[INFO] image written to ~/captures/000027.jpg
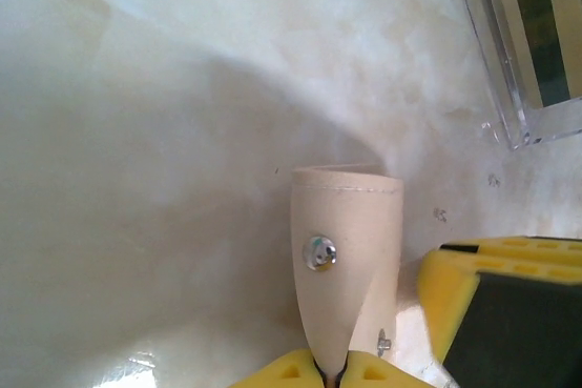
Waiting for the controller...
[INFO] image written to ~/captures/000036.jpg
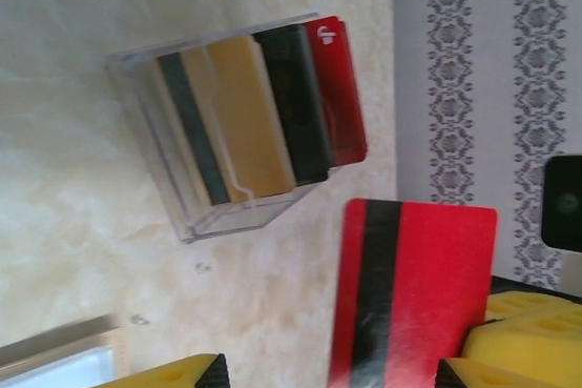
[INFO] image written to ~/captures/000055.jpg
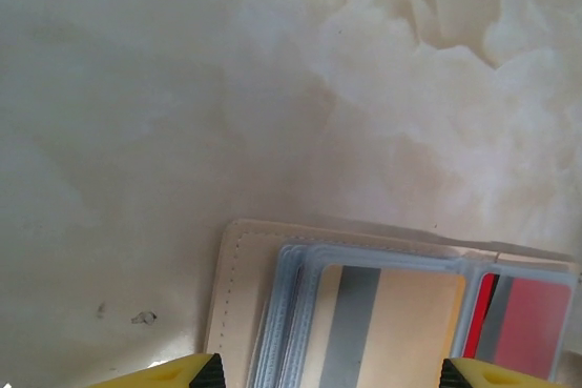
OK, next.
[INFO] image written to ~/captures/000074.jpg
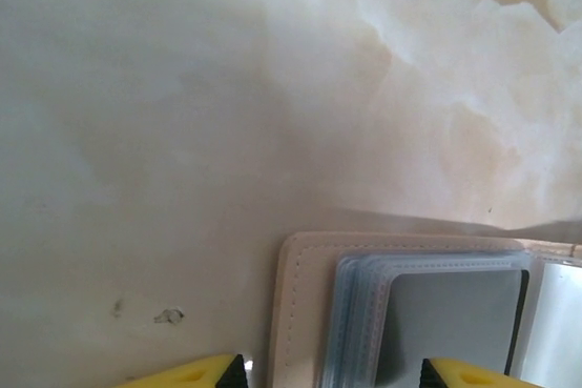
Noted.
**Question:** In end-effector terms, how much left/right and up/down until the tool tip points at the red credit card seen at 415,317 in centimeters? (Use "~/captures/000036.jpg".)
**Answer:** right: 2.2 centimetres / up: 0.2 centimetres

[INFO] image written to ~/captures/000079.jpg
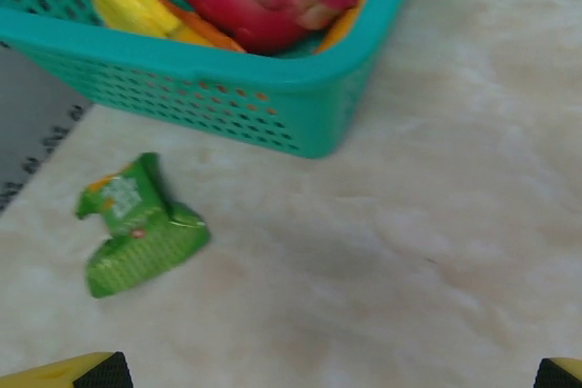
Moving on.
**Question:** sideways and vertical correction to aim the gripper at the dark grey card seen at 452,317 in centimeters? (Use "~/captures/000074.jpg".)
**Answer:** right: 3.2 centimetres / up: 0.1 centimetres

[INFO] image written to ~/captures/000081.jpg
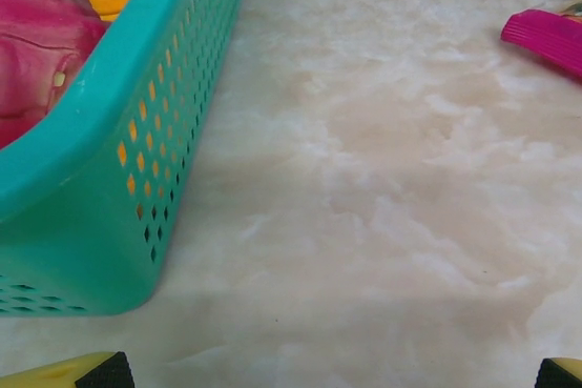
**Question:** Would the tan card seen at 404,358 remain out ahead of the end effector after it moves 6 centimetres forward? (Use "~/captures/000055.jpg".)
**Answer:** no

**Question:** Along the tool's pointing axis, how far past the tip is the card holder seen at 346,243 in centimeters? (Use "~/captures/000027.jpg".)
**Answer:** 1.8 centimetres

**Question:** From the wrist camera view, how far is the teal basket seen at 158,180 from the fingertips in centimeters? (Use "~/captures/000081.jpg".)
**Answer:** 11.3 centimetres

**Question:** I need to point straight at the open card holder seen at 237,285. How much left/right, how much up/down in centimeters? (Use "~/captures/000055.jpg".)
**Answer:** left: 2.6 centimetres / up: 0.9 centimetres

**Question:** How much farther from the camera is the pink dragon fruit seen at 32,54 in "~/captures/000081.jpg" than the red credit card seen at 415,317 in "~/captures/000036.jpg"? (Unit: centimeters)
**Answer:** 5.9 centimetres

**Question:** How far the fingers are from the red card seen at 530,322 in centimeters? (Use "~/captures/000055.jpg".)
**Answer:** 10.6 centimetres

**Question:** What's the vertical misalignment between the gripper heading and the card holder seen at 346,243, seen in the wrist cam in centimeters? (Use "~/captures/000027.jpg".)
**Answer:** up: 2.5 centimetres

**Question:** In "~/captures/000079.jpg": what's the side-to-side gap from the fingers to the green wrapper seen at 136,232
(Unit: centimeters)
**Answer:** left: 11.2 centimetres

